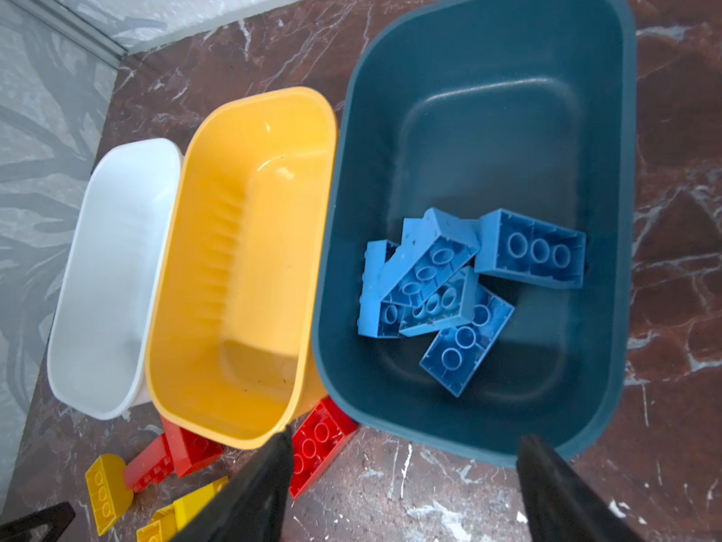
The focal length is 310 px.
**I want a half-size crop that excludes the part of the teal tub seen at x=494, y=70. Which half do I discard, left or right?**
right

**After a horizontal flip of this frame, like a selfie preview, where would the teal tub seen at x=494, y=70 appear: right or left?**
left

